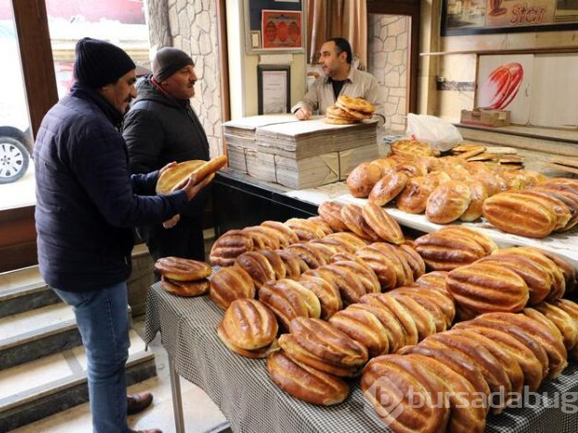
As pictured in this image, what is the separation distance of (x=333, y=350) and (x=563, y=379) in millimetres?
655

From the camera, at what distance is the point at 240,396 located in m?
1.44

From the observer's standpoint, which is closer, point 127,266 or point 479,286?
point 479,286

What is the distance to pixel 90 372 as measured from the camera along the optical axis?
88.4 inches

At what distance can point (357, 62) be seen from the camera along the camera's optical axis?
18.6ft

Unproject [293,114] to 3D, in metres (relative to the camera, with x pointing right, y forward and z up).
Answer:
(0.03, 3.48, 0.74)

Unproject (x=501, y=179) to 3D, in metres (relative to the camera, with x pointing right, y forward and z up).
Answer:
(0.94, 2.13, 0.17)

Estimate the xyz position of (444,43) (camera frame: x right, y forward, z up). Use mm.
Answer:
(2181, 6752, 2436)

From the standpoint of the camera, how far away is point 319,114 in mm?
3830

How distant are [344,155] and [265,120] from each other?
24.6 inches

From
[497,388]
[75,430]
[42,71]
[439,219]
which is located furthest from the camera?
[42,71]

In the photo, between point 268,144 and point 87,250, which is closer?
point 87,250

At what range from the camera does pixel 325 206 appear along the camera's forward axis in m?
2.25

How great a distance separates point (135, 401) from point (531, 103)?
5.61 m

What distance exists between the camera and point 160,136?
2796mm

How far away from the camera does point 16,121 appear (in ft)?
12.0

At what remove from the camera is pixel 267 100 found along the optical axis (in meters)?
3.52

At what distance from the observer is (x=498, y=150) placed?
115 inches

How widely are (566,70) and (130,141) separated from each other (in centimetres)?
512

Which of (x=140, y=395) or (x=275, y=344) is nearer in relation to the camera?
(x=275, y=344)

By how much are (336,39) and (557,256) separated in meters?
2.85

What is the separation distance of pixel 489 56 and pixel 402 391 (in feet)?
20.2

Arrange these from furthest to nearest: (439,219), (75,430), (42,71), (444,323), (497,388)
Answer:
(42,71), (75,430), (439,219), (444,323), (497,388)
